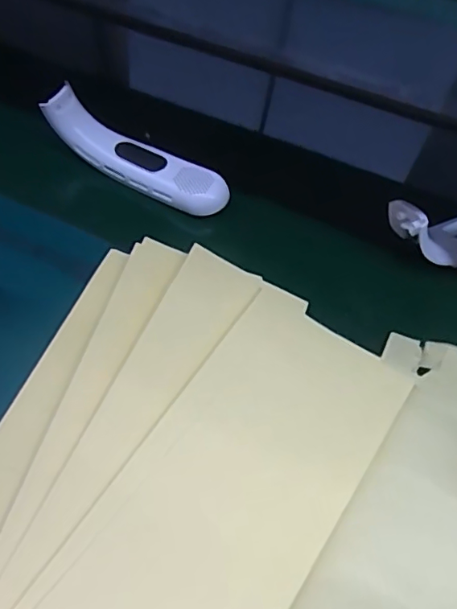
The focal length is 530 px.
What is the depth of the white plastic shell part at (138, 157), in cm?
52.8
